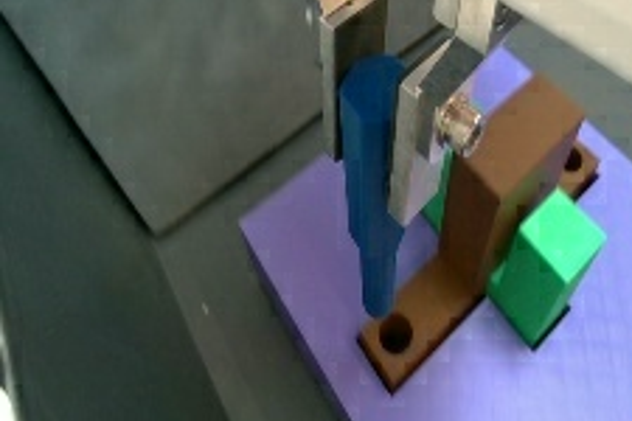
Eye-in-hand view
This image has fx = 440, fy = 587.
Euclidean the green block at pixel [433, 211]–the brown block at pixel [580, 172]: 9.8 centimetres.
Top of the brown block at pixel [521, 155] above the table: 13.3 centimetres.
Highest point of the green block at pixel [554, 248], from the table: 10.8 centimetres.
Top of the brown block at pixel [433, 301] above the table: 6.3 centimetres.
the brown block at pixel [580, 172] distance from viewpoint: 28.3 centimetres.
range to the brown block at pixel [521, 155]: 20.3 centimetres.
